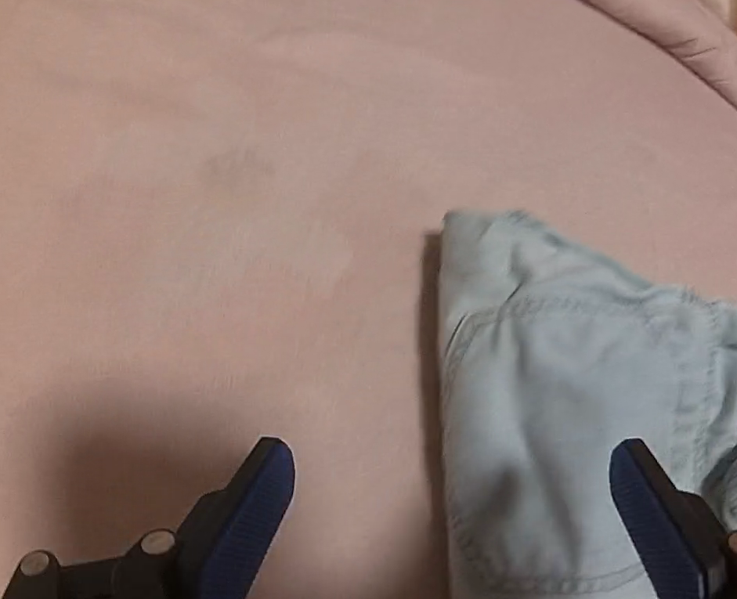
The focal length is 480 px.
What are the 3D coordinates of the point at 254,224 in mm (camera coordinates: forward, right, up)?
(204, -50, 32)

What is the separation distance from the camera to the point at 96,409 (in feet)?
0.497

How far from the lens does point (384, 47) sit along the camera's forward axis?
0.965ft

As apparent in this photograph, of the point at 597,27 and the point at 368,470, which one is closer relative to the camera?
the point at 368,470

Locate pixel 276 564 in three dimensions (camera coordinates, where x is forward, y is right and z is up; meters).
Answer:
(0.147, -0.035, -0.090)

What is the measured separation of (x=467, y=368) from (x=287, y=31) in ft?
0.783

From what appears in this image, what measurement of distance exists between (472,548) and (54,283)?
190mm

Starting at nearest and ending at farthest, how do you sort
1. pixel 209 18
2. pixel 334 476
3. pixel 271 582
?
pixel 271 582 → pixel 334 476 → pixel 209 18

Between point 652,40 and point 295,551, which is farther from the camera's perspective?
point 652,40

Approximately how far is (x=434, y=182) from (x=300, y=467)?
15.9cm

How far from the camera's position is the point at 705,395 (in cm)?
17.8

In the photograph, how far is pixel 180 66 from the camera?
233 mm

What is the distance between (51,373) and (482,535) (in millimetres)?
170

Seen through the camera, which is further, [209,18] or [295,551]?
[209,18]

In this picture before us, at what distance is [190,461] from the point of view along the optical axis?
154 mm

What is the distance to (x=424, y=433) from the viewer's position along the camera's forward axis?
0.182 metres

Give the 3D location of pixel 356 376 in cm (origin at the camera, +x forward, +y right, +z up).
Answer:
(18.7, -0.5, -3.0)

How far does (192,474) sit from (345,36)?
10.74 inches

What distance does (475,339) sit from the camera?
0.602 ft

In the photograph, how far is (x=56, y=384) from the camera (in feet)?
0.492

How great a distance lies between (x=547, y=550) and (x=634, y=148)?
0.336m

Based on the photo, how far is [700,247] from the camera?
0.313 m

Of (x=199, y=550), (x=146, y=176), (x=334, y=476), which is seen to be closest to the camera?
(x=199, y=550)
